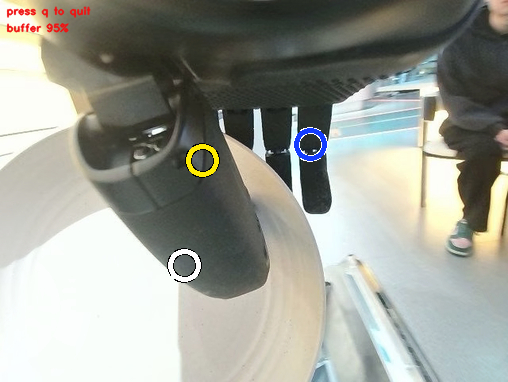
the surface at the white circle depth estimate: 2.8 inches
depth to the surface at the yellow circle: 2.1 inches
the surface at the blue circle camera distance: 5.2 inches
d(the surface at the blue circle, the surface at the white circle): 3.7 inches
